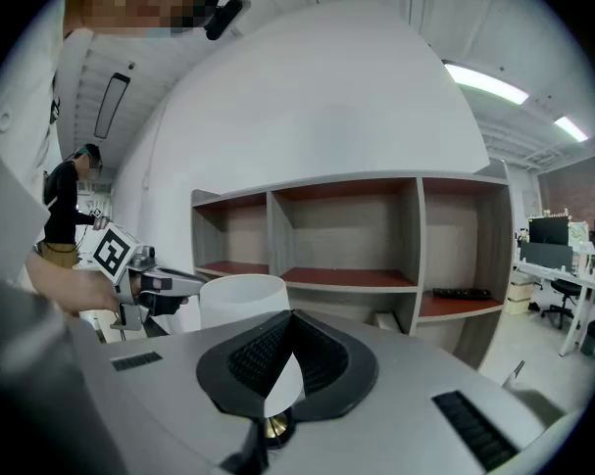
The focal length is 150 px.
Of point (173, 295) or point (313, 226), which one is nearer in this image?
point (173, 295)

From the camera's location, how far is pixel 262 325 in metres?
0.081

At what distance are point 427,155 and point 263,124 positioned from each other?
56.8cm

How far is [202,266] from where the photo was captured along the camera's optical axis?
17.99 inches

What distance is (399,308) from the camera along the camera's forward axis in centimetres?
32.0

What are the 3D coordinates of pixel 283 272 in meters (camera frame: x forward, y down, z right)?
(0.399, 0.097, -0.037)

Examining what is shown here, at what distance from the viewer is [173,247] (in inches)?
28.41

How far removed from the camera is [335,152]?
1.306 ft

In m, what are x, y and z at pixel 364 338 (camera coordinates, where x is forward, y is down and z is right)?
(0.064, 0.051, 0.034)

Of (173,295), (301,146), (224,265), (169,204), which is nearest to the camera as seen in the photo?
(173,295)

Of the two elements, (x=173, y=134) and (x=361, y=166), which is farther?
(x=173, y=134)

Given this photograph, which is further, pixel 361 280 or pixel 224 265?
pixel 224 265

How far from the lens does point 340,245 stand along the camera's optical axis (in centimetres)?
41.3

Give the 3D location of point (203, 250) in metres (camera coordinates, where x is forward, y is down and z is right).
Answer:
(0.487, 0.048, -0.341)

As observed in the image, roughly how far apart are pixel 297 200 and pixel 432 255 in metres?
0.420

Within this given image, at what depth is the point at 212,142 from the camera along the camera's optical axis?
58.2 centimetres

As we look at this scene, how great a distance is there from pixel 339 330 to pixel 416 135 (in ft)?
1.739

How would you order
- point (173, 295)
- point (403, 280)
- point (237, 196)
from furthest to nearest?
point (237, 196) > point (403, 280) > point (173, 295)

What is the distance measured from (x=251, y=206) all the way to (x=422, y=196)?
1.583 feet

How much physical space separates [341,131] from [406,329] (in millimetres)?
556

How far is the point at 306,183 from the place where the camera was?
305 millimetres

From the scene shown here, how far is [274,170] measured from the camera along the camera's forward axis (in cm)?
47.0

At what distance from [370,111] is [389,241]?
405mm
